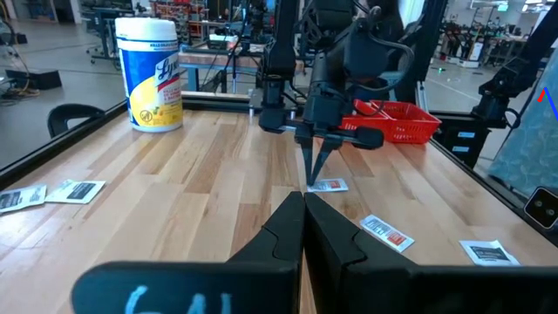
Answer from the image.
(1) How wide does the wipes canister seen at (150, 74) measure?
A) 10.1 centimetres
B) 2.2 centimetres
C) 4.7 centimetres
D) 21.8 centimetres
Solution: A
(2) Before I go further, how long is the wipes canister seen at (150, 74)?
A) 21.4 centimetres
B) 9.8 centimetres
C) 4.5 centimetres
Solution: A
